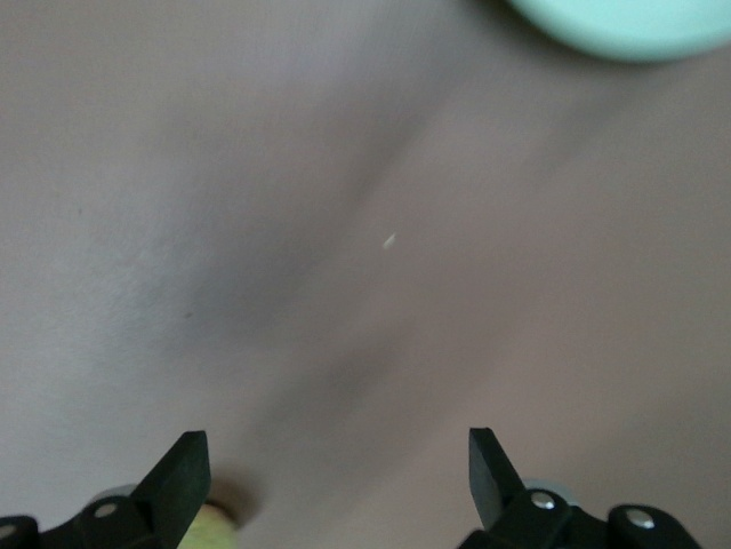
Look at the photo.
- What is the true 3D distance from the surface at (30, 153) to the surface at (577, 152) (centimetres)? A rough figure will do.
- 29 centimetres
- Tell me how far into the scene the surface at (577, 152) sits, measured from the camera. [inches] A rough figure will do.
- 10 inches
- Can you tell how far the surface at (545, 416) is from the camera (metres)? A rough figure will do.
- 0.33 metres
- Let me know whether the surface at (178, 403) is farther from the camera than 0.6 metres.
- No
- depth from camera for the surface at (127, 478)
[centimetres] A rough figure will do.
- 32 centimetres
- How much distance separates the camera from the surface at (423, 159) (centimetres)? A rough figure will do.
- 24 centimetres
